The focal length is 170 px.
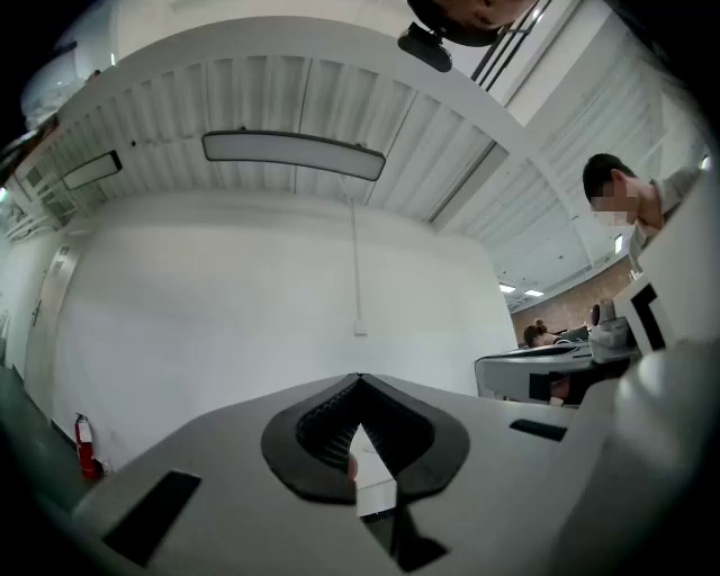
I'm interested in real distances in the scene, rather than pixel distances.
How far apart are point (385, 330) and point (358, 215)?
1.073m

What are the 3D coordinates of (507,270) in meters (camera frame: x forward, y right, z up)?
(2.891, 3.100, 0.400)

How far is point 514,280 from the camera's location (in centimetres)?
315.1

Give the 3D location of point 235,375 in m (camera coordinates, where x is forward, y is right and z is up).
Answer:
(0.750, -0.672, -0.466)

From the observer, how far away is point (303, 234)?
1260mm

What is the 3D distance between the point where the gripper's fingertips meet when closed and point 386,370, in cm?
102.2

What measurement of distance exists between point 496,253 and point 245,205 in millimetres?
3463

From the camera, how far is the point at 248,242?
109.3 centimetres

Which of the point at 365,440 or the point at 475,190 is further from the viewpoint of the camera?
the point at 475,190

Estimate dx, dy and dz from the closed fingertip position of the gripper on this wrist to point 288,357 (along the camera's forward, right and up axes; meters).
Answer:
(0.772, -0.406, -0.327)

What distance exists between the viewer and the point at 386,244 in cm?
146.9

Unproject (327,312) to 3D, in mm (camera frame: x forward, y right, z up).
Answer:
(1062, -199, -143)

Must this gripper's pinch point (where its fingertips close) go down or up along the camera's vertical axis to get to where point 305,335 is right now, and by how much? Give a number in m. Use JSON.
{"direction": "down", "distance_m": 0.219}

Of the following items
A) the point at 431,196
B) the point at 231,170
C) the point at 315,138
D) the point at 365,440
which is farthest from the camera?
the point at 431,196

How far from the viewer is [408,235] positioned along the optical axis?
1625 millimetres

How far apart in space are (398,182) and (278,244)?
1181 mm

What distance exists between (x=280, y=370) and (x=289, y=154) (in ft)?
4.153

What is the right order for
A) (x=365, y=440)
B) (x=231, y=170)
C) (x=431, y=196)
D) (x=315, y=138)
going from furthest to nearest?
1. (x=431, y=196)
2. (x=231, y=170)
3. (x=315, y=138)
4. (x=365, y=440)

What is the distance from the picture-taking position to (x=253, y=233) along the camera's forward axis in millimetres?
1136

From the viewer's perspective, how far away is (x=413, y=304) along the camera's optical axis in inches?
50.58

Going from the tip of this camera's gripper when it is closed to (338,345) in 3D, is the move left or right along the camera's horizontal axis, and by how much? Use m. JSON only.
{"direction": "left", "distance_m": 0.136}

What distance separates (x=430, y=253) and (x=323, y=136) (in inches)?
54.59

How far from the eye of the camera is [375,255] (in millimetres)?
1373

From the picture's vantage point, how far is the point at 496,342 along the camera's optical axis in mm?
1406

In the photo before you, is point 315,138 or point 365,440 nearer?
point 365,440

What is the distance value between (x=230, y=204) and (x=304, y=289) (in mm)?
1075

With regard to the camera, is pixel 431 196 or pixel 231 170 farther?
pixel 431 196
